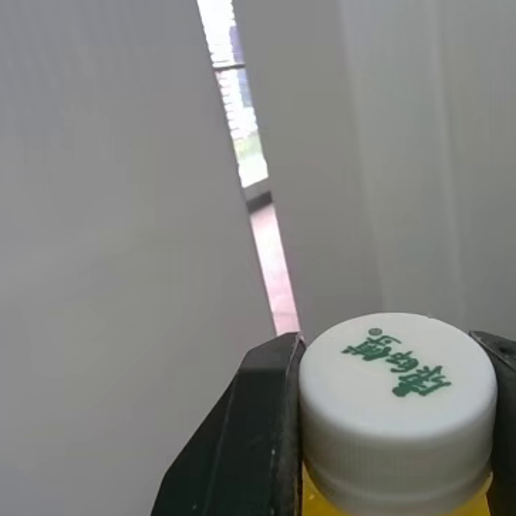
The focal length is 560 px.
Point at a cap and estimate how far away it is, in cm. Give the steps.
Location: (398, 388)
Opposite edges: (302, 418), (493, 418)
Size in pixels = 493 - 302 = 191 px
Actual size ~ 2.7 cm
Distance from the camera = focal length * actual size / size in pixels = 560 * 2.7 / 191 = 7.9 cm
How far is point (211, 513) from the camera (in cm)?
6.0
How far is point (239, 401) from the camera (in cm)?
7.5
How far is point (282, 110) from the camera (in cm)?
90.2
